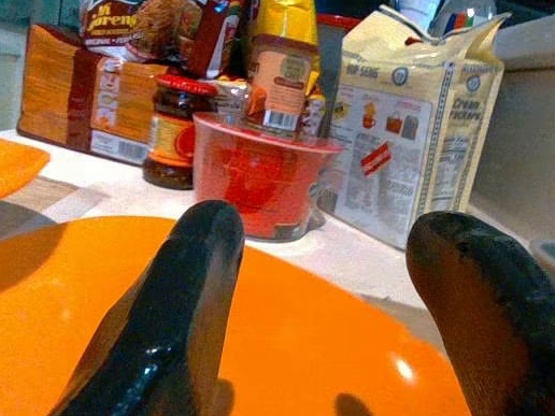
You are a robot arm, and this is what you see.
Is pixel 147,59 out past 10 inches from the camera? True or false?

True

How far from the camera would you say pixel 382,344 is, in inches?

The depth is 8.6 inches.

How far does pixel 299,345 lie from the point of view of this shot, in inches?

Approximately 8.5 inches.

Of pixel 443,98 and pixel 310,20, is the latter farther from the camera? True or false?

True

